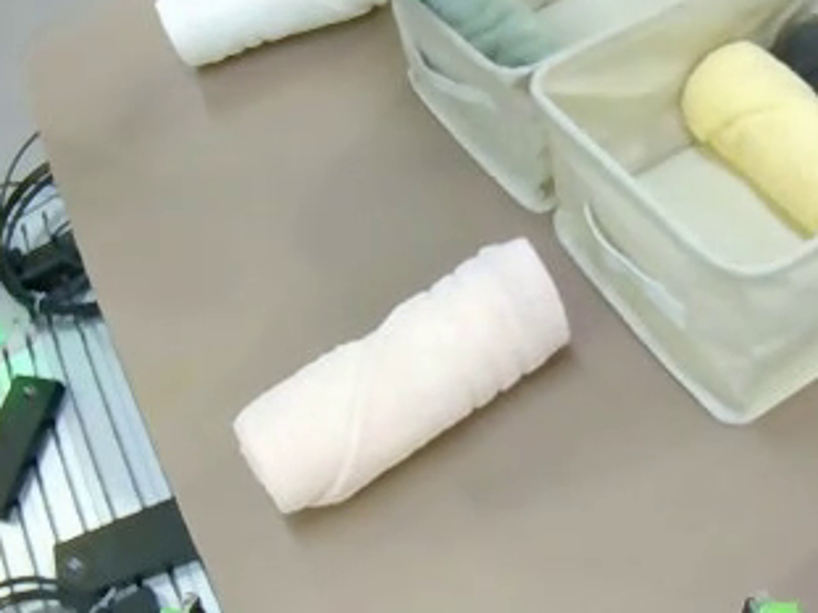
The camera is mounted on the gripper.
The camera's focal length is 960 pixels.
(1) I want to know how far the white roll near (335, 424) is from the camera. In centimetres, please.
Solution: The white roll near (335, 424) appears at a camera distance of 56.1 cm.
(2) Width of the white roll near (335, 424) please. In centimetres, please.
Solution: Side to side, the width of the white roll near (335, 424) is about 7.3 cm.
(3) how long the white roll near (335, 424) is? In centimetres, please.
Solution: Judging from the image, the white roll near (335, 424) is about 21.2 cm long.
